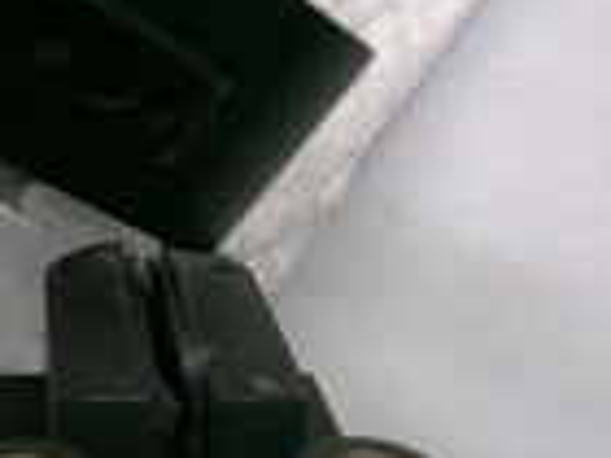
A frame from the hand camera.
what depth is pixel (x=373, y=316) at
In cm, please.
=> about 14.3 centimeters
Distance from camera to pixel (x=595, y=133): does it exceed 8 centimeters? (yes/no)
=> yes
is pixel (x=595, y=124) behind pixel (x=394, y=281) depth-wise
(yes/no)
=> yes
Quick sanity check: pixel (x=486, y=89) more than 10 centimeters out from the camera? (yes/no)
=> yes
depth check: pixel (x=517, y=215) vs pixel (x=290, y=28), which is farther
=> pixel (x=517, y=215)
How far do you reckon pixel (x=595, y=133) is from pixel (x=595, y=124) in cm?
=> about 0.2 centimeters
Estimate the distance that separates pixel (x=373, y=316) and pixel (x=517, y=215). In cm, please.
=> about 3.1 centimeters
